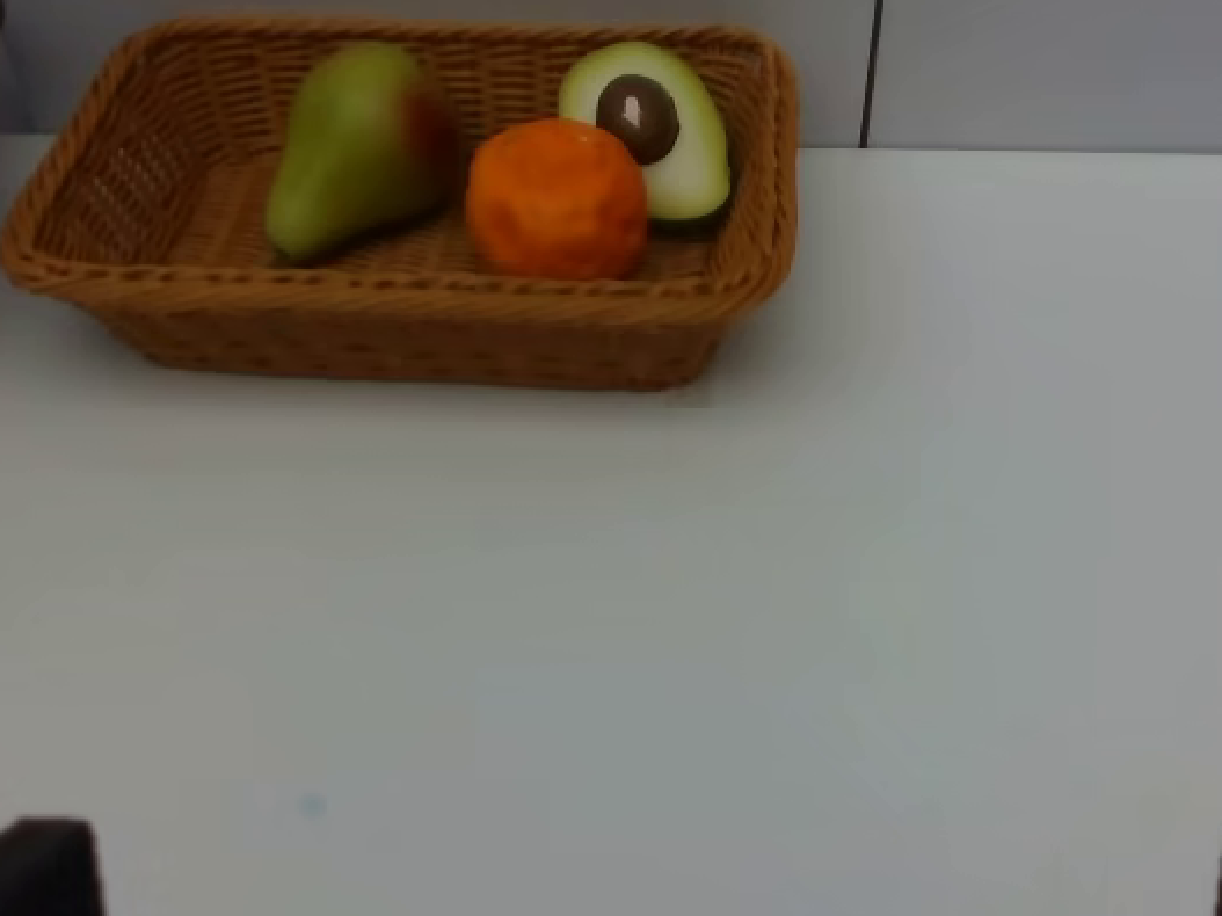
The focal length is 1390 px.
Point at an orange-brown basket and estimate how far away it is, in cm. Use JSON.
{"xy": [137, 223], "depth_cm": 59.4}
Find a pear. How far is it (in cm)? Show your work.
Position in the image: (369, 161)
Opposite edges: (277, 177), (443, 105)
Apparent size = sqrt((443 - 277)**2 + (177 - 105)**2) = 181 px
Real size ~ 7.5 cm
Distance = focal length * real size / apparent size = 1390 * 7.5 / 181 = 57.6 cm
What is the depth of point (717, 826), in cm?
42.6
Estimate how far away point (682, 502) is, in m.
0.520
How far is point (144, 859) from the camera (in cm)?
42.6
